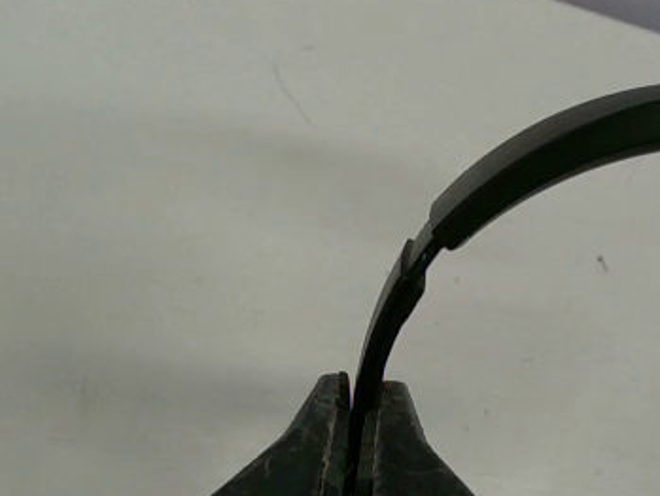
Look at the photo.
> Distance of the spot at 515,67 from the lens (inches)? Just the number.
17.2
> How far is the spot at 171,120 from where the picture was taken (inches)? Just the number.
14.7
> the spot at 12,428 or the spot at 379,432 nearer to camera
spot at 379,432
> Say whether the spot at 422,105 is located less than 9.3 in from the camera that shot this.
Nope
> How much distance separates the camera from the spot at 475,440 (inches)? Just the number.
13.8
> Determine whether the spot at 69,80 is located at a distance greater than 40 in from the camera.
Nope
